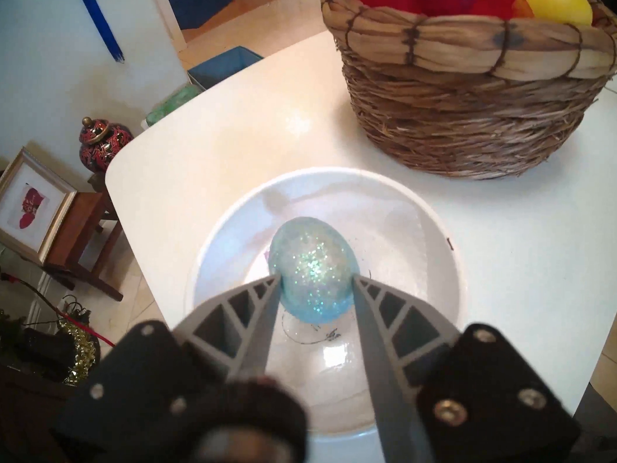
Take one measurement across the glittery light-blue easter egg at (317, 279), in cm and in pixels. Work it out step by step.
Actual size ≈ 5.1 cm
Edge pixels: (293, 219), (334, 319)
Size in the image = √((334 - 293)² + (319 - 219)²) = 108 px
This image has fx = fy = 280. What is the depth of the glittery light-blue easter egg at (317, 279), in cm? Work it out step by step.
Depth = focal length · actual size / size in the image = 280 · 5.1 / 108 = 13.2 cm
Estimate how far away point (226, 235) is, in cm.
16.6
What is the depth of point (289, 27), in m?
2.313
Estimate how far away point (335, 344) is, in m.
0.155
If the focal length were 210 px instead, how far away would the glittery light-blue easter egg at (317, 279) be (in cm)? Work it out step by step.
Depth = focal length · actual size / size in the image = 210 · 5.1 / 108 = 9.9 cm
